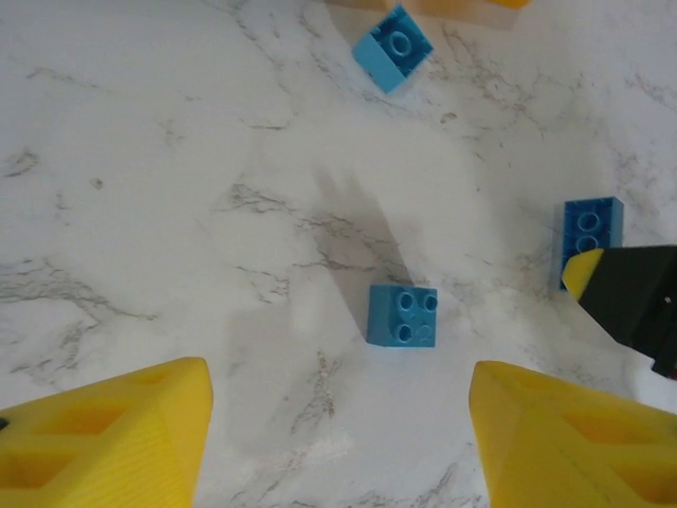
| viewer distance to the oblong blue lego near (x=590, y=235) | 279 millimetres |
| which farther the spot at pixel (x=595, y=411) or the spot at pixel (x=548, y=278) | The spot at pixel (x=548, y=278) |
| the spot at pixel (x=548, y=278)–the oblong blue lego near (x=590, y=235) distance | 41 millimetres |
